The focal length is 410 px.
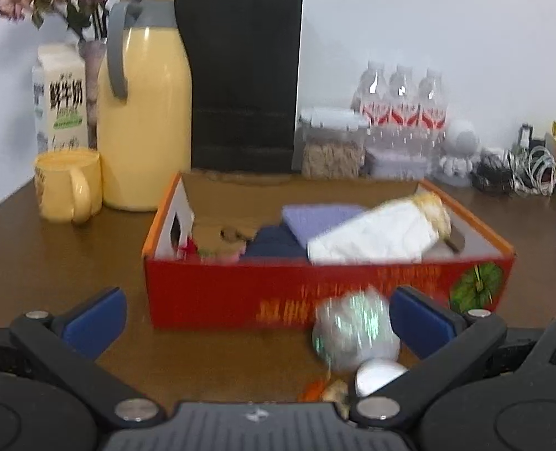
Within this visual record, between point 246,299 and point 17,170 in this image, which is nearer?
point 246,299

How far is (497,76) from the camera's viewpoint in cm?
78.0

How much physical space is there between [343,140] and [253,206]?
0.233 metres

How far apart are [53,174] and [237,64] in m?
0.336

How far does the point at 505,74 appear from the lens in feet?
2.555

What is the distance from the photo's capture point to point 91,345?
4.34 inches

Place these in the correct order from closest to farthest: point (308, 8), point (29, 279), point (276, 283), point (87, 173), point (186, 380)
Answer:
point (186, 380) < point (276, 283) < point (29, 279) < point (87, 173) < point (308, 8)

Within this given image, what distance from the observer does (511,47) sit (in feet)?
2.476

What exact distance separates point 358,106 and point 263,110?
209 mm

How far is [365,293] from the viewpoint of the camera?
0.326 metres

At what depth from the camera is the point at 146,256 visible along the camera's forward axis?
0.966ft

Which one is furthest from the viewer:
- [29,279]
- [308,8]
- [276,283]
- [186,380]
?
[308,8]

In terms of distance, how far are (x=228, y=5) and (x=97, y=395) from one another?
2.139 ft

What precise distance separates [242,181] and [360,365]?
29.8 centimetres

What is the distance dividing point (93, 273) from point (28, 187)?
0.325 meters

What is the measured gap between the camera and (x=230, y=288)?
0.310 m

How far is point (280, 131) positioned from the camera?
672 mm

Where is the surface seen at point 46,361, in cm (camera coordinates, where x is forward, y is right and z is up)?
(7.1, -4.6, -2.9)

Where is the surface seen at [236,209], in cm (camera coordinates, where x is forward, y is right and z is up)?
(52.6, -5.3, 2.1)

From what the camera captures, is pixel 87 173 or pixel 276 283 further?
pixel 87 173

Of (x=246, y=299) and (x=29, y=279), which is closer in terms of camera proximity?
(x=246, y=299)

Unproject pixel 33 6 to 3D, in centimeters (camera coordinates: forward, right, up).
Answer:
(48.5, -37.5, 32.9)

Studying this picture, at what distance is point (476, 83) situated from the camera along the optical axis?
0.782 metres
